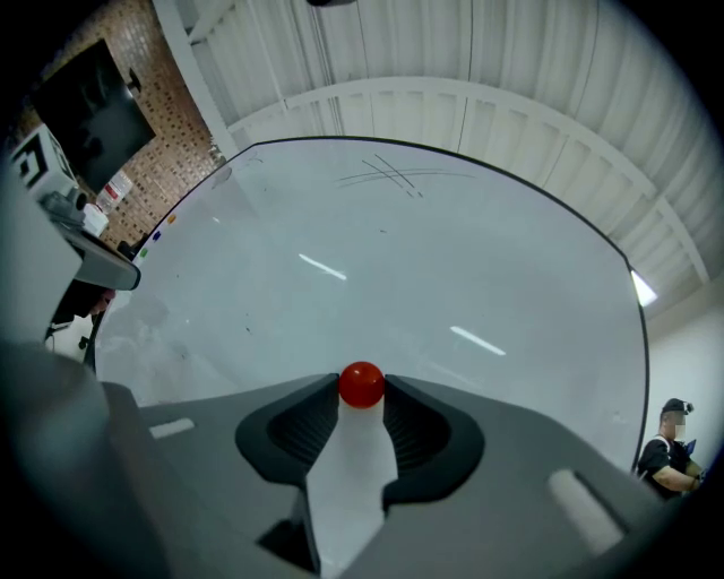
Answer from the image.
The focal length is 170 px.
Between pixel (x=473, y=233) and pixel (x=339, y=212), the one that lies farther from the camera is pixel (x=339, y=212).
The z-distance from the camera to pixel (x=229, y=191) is 28.5 centimeters.
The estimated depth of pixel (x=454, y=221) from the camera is 18.1 centimeters.
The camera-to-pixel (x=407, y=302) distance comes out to 14.0 centimeters.
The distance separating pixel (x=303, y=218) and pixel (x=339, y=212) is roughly 4.7 centimeters.
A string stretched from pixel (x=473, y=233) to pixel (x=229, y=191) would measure 45.6 centimeters.
